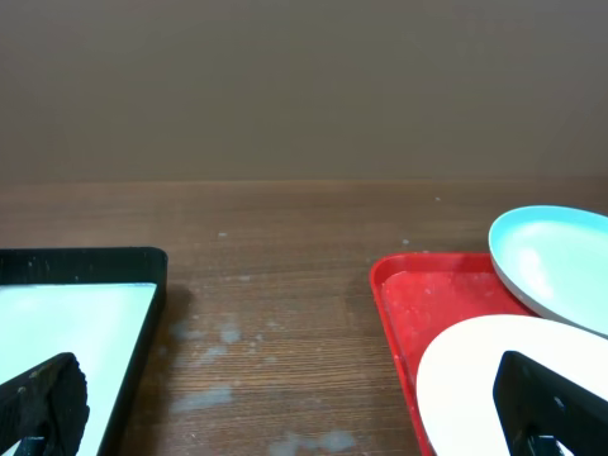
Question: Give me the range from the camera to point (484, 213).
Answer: 54.0 centimeters

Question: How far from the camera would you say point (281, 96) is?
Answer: 55.8 centimeters

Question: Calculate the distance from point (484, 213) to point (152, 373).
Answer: 44.0 centimeters

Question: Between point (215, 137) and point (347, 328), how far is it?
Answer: 35.3 centimeters

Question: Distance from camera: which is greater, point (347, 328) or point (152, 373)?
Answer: Point (347, 328)

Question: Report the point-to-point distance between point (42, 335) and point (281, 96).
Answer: 39.8 centimeters

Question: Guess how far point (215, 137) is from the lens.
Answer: 57.8 centimeters

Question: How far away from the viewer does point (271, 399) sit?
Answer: 28.3 centimeters

